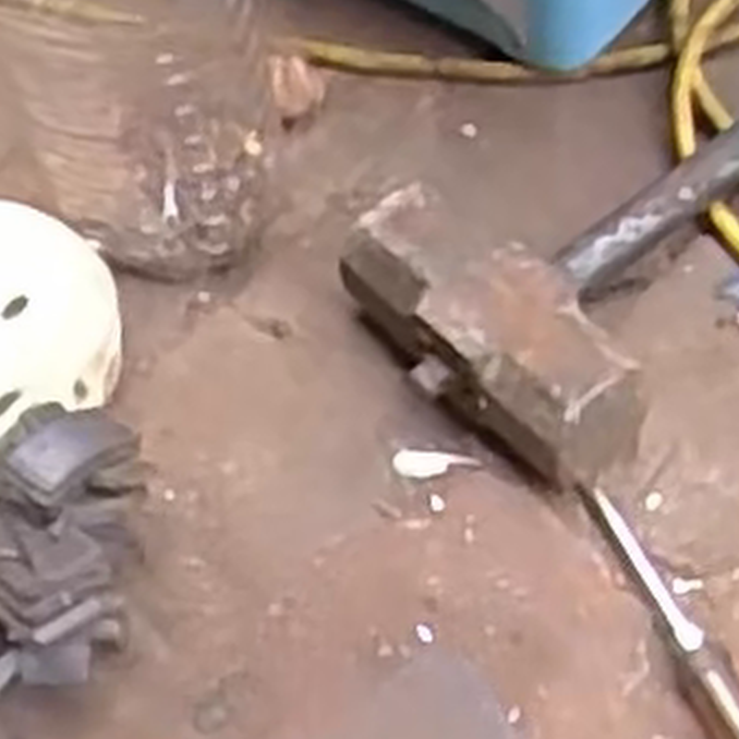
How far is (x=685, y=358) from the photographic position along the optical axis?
25.62 inches

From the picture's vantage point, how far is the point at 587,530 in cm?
62.7

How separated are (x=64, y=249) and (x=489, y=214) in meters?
0.17

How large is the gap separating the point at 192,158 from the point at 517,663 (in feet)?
0.73

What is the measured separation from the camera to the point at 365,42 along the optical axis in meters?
0.74

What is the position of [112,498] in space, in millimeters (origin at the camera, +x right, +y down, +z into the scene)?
(-91, 46, 600)

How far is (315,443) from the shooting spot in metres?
0.66

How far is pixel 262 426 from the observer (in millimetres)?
673

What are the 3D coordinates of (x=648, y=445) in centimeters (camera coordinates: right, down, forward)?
(10.8, 3.0, 63.7)

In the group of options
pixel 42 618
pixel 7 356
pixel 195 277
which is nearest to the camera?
pixel 42 618

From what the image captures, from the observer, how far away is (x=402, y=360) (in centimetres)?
65.2

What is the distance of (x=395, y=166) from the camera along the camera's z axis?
724 mm

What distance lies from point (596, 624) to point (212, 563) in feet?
0.49

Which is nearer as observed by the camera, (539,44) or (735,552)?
(735,552)

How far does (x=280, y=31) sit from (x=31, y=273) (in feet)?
0.59

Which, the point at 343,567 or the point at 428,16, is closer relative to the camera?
the point at 343,567

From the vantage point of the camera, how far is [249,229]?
692mm

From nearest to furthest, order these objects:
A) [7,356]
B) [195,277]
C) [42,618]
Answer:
1. [42,618]
2. [7,356]
3. [195,277]

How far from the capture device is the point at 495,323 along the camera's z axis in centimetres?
61.5

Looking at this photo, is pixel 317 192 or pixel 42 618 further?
pixel 317 192

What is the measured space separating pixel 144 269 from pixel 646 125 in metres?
0.22

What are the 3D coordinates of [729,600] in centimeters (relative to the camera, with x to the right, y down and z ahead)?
(13.4, 8.6, 60.6)

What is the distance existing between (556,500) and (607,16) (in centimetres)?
21.6
